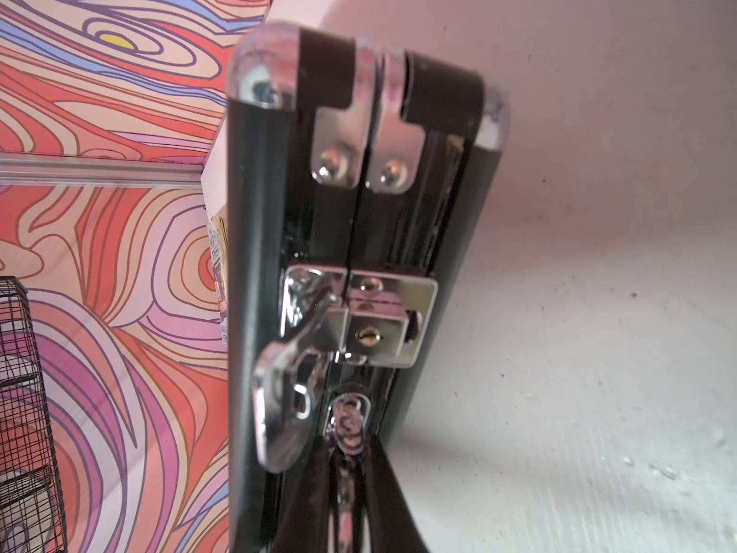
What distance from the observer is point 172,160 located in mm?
589

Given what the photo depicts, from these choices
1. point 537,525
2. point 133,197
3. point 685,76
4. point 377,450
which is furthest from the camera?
point 133,197

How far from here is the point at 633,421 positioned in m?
0.142

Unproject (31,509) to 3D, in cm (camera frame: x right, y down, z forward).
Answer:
(-47.0, 30.3, 39.3)

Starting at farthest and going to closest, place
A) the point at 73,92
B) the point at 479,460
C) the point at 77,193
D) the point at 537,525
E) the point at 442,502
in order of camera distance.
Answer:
the point at 77,193, the point at 73,92, the point at 442,502, the point at 479,460, the point at 537,525

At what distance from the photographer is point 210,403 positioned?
58.5cm

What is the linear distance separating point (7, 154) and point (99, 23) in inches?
11.87

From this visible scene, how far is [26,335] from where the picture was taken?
0.421 metres

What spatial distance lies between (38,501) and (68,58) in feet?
1.822

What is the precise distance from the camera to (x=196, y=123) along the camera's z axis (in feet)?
1.681

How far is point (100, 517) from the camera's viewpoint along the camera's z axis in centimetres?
45.5

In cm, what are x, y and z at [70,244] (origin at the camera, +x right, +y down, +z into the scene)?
(-51.4, -5.2, 49.2)

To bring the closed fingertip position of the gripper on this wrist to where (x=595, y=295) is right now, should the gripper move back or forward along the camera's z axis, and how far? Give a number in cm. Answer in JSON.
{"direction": "forward", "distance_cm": 5.1}

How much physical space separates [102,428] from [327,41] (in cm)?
65.8

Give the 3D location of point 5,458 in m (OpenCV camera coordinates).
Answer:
(-0.499, 0.234, 0.385)

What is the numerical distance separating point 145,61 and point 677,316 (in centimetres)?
55.5

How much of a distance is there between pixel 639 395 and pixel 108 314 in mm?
678

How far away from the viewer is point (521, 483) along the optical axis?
0.597ft

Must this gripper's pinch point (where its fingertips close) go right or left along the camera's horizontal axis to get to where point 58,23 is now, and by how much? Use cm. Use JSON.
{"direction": "left", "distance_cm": 33.2}

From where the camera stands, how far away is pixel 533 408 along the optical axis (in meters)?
0.172

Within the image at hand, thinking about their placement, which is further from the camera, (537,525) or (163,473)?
(163,473)

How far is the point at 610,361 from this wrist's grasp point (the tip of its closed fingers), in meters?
0.125

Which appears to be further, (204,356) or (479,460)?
(204,356)

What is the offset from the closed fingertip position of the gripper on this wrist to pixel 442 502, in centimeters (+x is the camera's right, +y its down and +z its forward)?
(5.9, 10.0, 13.2)

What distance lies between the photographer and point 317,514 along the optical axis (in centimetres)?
6.2

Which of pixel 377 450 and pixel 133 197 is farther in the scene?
pixel 133 197

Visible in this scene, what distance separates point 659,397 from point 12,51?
2.038 ft
